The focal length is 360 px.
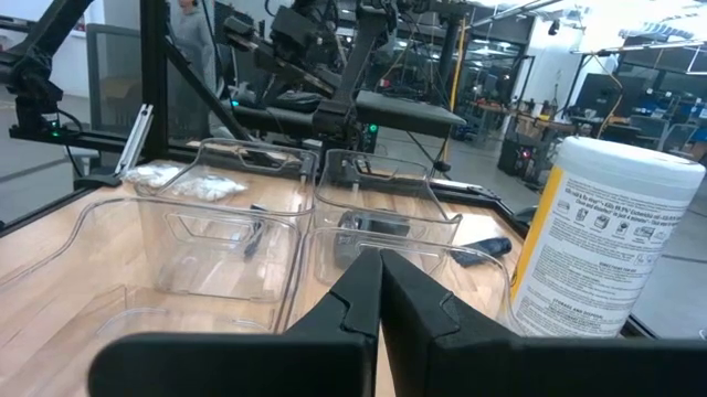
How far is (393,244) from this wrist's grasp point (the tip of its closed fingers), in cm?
21.4

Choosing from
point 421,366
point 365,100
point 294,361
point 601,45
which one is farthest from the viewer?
point 601,45

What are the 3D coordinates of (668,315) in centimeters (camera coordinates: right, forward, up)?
(209.4, 233.8, -76.8)

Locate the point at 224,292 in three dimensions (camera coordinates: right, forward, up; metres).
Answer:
(-0.127, 0.360, -0.094)

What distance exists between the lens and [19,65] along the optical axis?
0.652 m

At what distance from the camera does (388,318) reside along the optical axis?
0.086m

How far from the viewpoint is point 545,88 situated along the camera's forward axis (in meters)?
5.052

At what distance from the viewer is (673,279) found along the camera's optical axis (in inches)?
113.28

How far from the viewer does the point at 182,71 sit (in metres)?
0.663

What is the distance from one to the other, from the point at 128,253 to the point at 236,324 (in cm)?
17.6

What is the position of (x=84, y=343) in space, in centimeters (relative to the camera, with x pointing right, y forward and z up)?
(-21.3, 28.4, -11.5)

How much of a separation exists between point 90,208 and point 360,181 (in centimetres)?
46.7

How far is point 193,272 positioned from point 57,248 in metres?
0.181

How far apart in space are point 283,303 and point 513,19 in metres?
5.852

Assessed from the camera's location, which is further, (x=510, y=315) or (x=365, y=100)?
(x=365, y=100)

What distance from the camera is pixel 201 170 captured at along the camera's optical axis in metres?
0.709

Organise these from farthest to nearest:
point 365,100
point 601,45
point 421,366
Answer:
point 601,45
point 365,100
point 421,366

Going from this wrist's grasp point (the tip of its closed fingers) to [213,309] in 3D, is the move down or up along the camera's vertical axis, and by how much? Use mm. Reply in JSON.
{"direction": "down", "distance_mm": 88}

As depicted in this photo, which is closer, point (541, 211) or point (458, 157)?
point (541, 211)

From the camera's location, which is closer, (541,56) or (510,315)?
(510,315)

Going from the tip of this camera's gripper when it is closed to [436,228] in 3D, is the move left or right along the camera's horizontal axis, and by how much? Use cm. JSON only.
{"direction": "right", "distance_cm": 6.5}

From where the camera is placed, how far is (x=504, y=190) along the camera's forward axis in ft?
13.881

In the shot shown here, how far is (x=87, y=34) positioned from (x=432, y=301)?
1776 millimetres

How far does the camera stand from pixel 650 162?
10.90 inches

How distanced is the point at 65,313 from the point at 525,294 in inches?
16.82

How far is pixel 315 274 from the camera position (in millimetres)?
417

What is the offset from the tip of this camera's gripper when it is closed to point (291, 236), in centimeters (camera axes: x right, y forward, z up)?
(-6.4, 21.0, -1.4)
